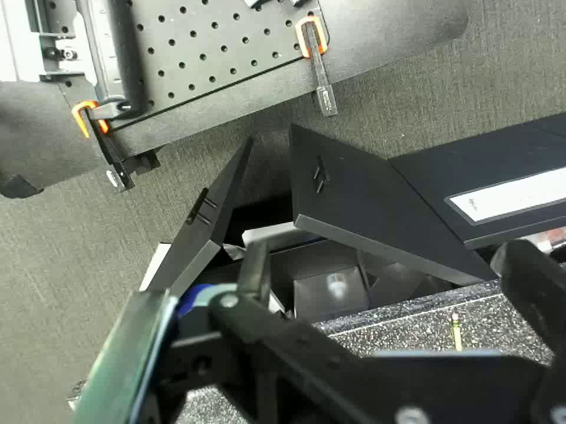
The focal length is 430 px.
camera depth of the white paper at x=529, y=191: 80.6 cm
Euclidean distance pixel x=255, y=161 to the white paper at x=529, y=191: 83.7 cm
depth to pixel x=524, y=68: 122.7 cm
